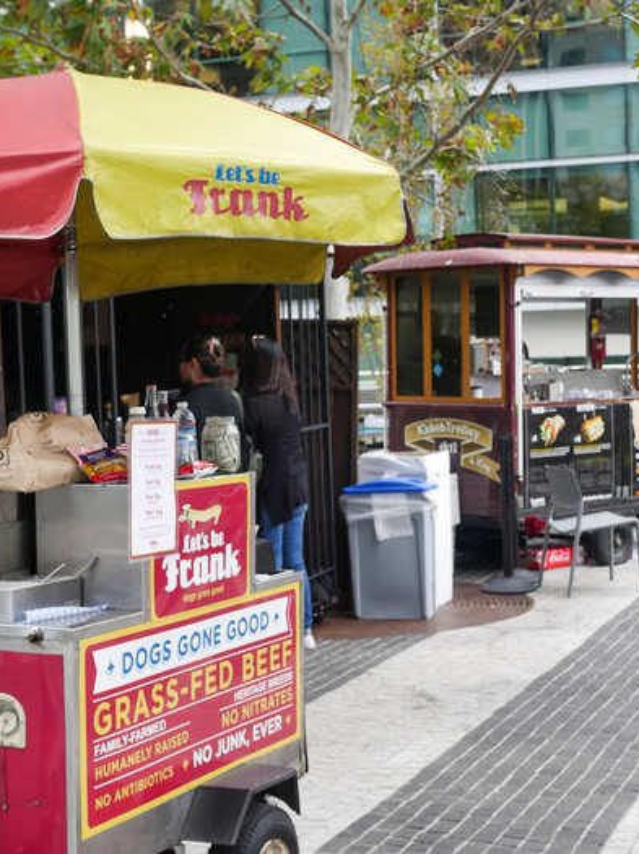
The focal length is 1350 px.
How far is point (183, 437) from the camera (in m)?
4.574
